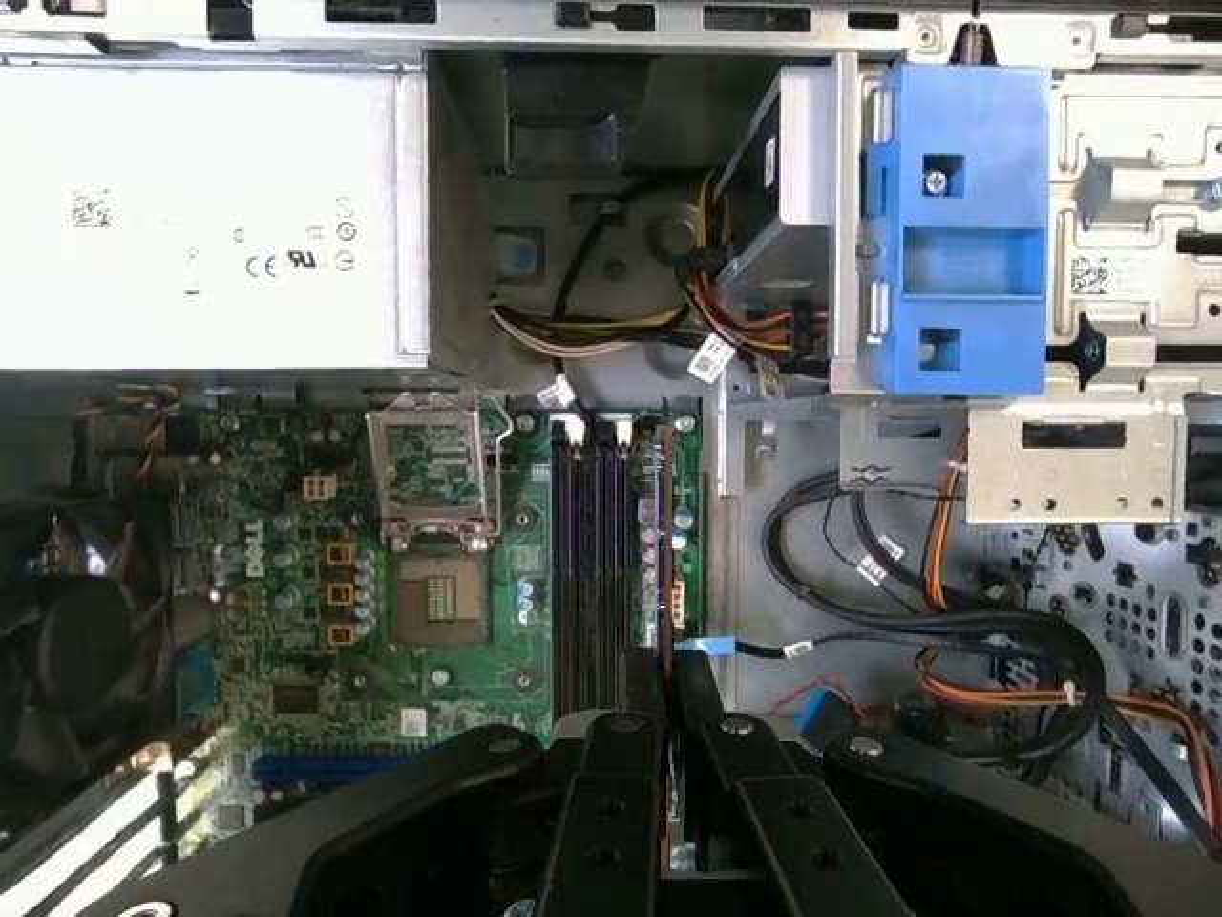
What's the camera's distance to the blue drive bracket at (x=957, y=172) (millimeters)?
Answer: It's roughly 191 mm from the lens.
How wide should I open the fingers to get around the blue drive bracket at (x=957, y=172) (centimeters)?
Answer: Roughly 4.4 cm.
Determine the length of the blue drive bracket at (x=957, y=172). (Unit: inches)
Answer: Looks like 3.2 in.
